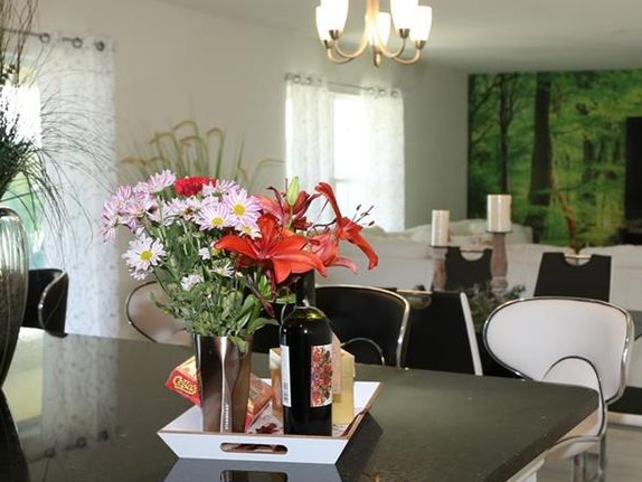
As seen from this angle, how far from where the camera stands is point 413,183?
1027 cm

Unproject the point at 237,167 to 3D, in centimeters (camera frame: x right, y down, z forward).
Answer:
(-61, -54, 749)

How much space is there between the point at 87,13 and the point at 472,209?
6.18 metres

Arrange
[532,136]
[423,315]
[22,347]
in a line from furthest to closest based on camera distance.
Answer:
[532,136]
[423,315]
[22,347]

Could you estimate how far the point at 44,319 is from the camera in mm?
3690

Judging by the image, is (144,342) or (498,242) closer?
(144,342)

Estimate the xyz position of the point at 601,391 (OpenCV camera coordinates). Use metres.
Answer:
(0.80, 0.43, 2.90)

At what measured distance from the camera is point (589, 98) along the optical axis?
10.8 metres

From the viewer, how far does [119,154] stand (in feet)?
21.3

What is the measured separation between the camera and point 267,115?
25.9 ft

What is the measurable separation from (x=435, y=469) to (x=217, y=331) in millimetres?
372

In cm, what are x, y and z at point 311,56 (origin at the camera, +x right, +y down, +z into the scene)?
(-8, -153, 844)

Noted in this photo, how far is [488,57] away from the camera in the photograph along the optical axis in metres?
9.58

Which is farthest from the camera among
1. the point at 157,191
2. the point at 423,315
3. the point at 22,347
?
the point at 423,315

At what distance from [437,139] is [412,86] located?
849 mm

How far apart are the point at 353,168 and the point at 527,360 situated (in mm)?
6386

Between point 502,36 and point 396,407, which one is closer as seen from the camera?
point 396,407

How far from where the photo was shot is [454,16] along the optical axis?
7085 millimetres

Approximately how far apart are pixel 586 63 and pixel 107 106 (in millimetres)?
5516

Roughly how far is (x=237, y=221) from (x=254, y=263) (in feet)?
0.26

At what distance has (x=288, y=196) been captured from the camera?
5.10 ft

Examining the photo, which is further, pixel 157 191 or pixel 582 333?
pixel 582 333

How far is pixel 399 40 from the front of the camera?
8511mm
